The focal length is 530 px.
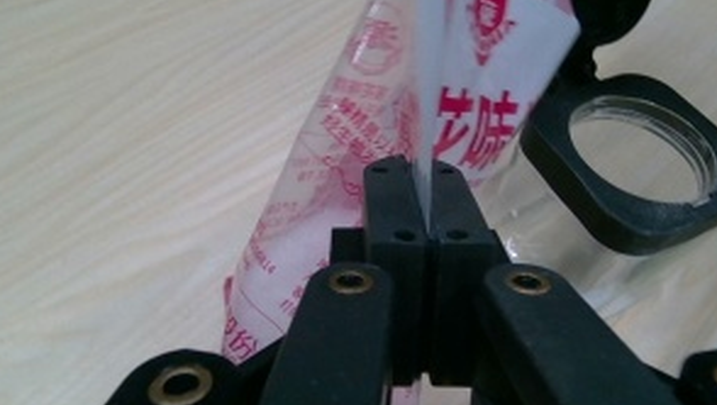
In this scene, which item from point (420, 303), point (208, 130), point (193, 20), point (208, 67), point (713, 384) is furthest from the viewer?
point (193, 20)

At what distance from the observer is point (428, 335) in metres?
0.087

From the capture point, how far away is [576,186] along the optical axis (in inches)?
7.31

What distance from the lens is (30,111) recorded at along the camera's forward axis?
30.2 centimetres

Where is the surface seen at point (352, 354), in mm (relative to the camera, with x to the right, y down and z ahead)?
(-1, 17, 61)

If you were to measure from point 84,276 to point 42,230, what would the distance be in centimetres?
3.6

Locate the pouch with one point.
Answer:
(442, 93)

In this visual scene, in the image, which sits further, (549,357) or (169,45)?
(169,45)

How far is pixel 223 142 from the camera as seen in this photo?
0.975 feet

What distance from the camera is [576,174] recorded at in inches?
7.30

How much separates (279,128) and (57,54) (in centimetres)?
15.6

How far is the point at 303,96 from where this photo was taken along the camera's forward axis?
1.068ft

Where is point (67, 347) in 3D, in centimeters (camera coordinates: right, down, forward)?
(-12.1, 6.0, 22.0)

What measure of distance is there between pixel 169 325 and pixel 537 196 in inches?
7.76

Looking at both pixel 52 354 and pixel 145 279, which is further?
pixel 145 279

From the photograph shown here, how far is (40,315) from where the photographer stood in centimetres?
22.8

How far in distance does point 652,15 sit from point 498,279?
427mm

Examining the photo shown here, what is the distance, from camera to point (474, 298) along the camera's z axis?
0.262ft
